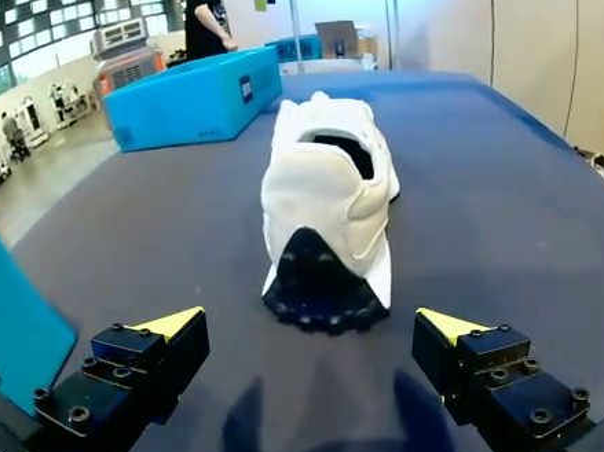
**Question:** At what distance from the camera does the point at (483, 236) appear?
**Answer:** Approximately 23 cm.

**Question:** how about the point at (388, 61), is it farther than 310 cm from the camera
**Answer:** no

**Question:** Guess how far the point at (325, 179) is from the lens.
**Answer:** Depth: 14 cm.

